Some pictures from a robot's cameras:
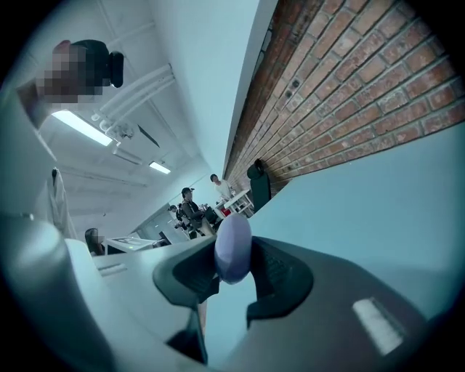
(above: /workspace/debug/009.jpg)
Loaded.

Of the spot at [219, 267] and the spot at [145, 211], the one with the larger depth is the spot at [145, 211].
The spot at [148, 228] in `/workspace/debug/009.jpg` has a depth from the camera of 4.1 m.
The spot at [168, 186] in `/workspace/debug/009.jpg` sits 4.3 m from the camera.
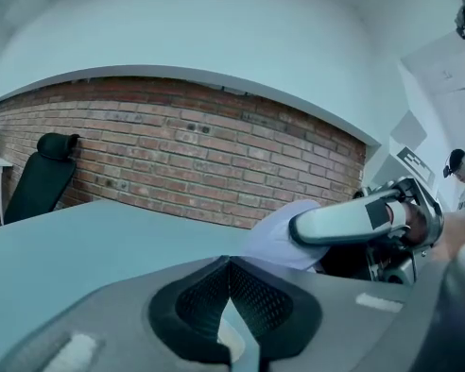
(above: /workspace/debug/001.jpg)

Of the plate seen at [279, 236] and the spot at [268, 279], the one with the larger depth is the plate seen at [279, 236].
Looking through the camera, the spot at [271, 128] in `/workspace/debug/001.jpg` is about 0.7 m away.
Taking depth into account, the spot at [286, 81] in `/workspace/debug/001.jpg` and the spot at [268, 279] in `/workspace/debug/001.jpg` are 0.7 m apart.
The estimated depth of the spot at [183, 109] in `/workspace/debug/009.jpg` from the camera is 1.9 m.
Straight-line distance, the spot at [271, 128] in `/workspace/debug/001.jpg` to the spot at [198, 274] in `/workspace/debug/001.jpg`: 0.7 m.
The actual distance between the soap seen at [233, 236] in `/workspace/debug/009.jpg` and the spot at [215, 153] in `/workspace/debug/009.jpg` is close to 2.1 m.
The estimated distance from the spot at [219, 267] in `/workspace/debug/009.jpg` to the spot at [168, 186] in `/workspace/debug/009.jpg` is 5.1 m.
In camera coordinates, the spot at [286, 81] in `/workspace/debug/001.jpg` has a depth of 0.5 m.
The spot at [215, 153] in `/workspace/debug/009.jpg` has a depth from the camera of 2.0 m.
